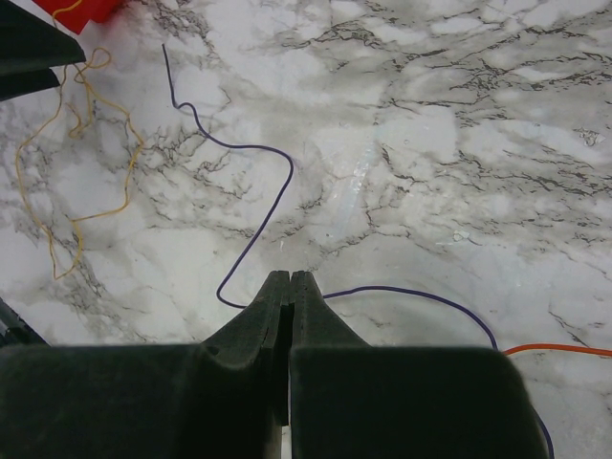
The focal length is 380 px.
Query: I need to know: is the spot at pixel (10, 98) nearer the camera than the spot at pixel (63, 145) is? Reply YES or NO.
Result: YES.
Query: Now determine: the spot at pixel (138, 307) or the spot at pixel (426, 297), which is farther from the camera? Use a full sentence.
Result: Of the spot at pixel (138, 307) and the spot at pixel (426, 297), the more remote from the camera is the spot at pixel (138, 307).
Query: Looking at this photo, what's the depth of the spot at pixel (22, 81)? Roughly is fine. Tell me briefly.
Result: The depth of the spot at pixel (22, 81) is 29 centimeters.
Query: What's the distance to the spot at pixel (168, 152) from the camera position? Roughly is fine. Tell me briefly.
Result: The depth of the spot at pixel (168, 152) is 28 centimeters.
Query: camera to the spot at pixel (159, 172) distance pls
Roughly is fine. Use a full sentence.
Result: In camera coordinates, the spot at pixel (159, 172) has a depth of 29 centimeters.
